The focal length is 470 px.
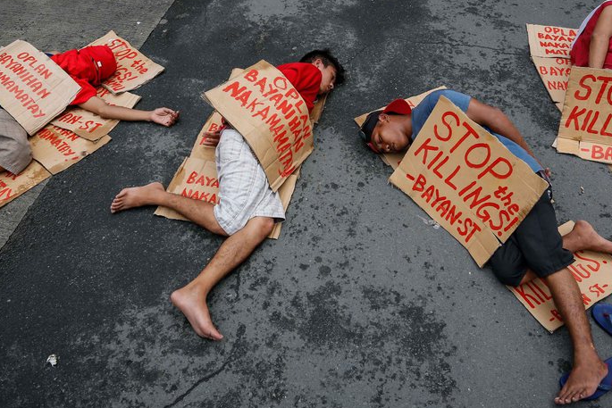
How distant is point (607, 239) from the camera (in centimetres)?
216

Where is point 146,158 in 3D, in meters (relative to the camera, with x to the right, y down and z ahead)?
(-0.84, -0.24, 2.46)

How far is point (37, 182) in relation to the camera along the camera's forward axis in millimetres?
2350

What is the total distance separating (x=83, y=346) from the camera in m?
1.84

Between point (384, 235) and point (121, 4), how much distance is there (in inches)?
103

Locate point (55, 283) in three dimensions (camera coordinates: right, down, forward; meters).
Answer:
(-1.06, 0.33, 2.00)

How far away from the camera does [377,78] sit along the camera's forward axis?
2870 millimetres

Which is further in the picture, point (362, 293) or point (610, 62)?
point (610, 62)

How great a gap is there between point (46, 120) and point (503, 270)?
2.34m

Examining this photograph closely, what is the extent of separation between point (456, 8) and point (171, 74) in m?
2.03

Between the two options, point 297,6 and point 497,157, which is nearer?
point 497,157

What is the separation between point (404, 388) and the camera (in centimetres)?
177

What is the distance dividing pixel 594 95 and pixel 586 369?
4.56 ft

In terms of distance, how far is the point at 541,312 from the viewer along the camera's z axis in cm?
191

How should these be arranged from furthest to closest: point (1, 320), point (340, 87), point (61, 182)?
point (340, 87)
point (61, 182)
point (1, 320)

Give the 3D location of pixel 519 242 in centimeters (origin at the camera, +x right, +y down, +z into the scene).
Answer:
(86, 15, 193)

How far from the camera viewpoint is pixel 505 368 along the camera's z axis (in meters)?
1.81

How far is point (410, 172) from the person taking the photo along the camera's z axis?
2.28 m

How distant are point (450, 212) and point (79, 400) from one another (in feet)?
5.48

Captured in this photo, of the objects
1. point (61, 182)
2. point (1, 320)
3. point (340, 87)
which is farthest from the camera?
point (340, 87)

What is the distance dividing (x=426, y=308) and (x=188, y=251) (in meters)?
1.04

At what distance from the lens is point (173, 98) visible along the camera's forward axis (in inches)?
108

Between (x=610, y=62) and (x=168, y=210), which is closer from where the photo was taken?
(x=168, y=210)
